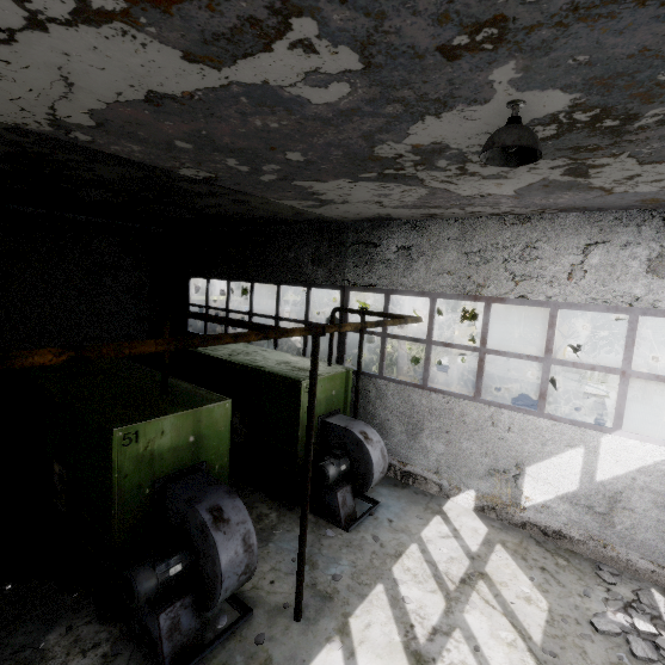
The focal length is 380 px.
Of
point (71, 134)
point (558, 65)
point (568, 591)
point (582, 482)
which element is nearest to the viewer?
point (558, 65)

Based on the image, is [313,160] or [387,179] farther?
[387,179]

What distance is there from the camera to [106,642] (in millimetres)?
5387

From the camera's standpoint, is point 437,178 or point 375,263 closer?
point 437,178

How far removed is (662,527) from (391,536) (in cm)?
497

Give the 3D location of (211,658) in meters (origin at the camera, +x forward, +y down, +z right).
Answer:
(5.32, 4.43, -1.65)

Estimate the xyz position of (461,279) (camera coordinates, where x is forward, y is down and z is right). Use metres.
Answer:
(9.14, -1.27, 3.05)

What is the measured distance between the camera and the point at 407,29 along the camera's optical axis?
2.49 m

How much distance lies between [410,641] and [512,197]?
735cm

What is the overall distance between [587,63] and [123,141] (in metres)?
5.27

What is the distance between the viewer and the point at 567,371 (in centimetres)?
2773

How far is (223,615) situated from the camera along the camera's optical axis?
5.94m

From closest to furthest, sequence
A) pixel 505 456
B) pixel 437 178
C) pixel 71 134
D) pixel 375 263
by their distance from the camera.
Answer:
pixel 71 134 → pixel 437 178 → pixel 505 456 → pixel 375 263

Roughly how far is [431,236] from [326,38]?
7.29 m

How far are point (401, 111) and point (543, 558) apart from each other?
28.4ft

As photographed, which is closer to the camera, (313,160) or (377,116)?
(377,116)

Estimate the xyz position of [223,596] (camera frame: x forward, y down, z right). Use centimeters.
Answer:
(531, 359, -149)

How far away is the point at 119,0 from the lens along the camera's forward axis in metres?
2.35

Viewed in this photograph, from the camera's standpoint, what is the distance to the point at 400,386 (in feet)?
33.7

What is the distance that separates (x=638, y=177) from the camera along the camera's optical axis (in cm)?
530

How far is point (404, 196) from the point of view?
7.26 m

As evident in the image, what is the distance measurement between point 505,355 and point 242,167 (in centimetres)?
676

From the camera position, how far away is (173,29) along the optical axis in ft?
8.55
